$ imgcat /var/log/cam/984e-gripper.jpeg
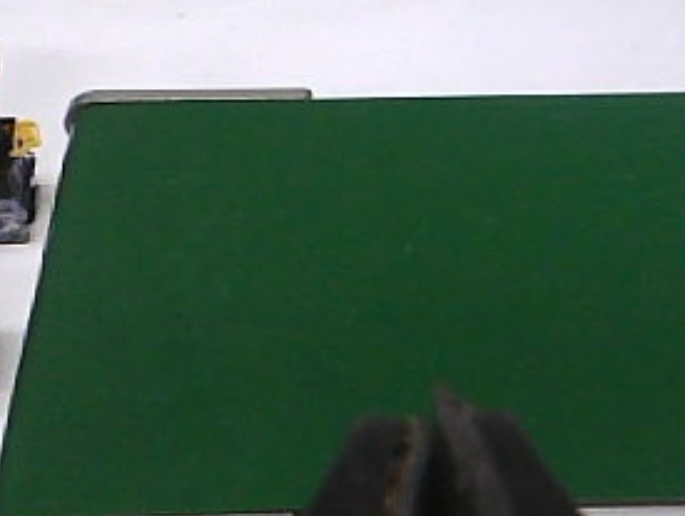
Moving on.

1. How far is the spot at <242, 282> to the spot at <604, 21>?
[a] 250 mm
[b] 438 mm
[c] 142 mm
a
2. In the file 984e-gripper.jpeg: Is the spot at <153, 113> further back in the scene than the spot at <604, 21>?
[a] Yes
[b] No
b
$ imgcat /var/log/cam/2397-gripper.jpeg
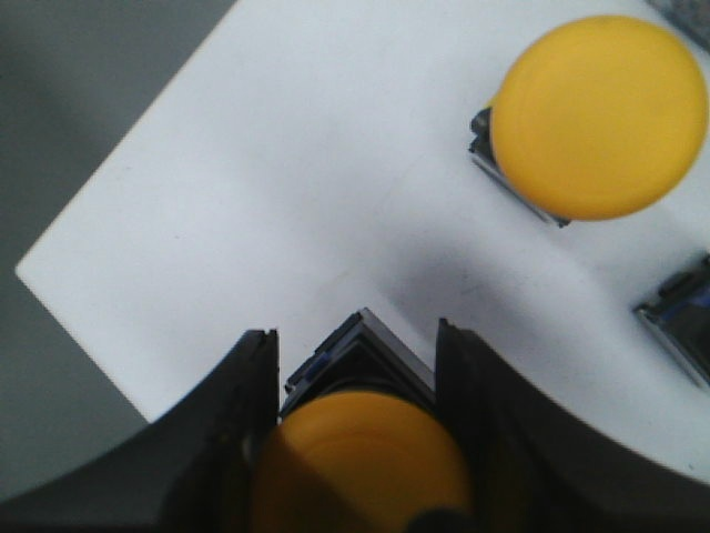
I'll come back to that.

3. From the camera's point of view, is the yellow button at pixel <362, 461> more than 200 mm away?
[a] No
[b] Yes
a
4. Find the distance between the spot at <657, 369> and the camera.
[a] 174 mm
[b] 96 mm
a
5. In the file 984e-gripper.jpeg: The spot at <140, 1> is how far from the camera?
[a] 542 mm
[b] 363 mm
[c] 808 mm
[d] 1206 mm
a
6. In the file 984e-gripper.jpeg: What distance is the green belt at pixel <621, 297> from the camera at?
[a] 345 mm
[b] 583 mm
a
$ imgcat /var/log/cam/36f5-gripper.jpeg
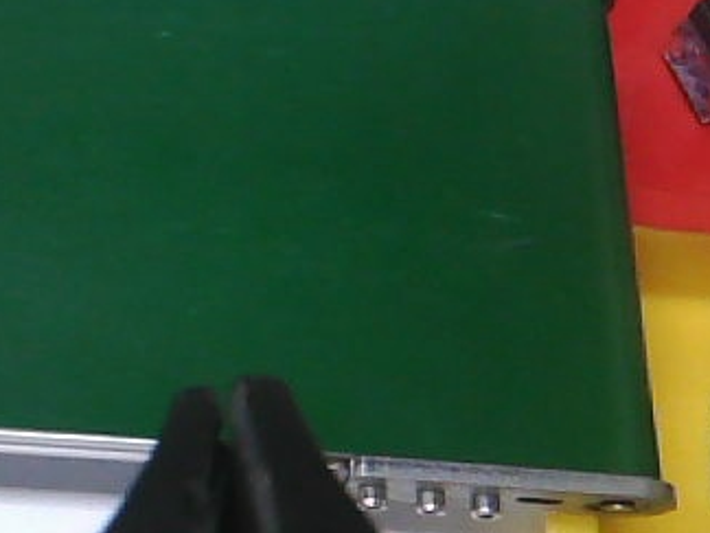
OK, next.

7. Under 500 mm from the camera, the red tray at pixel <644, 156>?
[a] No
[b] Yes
b
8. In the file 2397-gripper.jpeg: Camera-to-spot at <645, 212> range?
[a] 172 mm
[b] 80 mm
a
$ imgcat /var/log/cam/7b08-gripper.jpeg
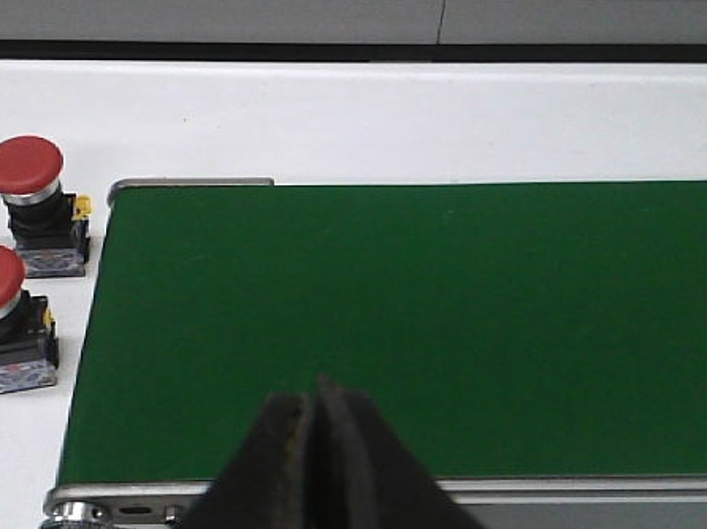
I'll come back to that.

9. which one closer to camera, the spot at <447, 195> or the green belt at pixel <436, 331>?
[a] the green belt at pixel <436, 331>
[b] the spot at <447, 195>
a
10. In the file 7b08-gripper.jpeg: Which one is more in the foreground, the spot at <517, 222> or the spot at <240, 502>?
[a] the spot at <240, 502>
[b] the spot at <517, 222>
a
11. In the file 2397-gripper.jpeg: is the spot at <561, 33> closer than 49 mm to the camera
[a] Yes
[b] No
b
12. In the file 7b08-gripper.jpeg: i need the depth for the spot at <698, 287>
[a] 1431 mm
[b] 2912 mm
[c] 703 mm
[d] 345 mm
d
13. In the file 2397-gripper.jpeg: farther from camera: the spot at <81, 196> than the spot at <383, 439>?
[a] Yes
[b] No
a
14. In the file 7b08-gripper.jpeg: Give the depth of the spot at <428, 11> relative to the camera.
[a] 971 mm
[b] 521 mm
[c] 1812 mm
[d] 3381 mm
b
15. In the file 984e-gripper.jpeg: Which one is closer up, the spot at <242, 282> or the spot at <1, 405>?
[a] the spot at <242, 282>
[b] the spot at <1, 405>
a
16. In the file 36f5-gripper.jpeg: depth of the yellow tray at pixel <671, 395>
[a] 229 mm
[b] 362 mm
b
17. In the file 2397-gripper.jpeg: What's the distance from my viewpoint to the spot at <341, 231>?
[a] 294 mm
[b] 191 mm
b
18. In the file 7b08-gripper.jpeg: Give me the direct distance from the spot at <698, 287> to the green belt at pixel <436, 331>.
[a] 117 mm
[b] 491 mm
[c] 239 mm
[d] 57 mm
a
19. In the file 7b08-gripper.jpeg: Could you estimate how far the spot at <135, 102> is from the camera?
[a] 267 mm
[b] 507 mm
b
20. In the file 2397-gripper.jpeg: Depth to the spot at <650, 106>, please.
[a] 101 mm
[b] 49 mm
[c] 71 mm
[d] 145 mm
a
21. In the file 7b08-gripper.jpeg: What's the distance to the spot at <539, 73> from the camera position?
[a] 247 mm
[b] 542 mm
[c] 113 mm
b
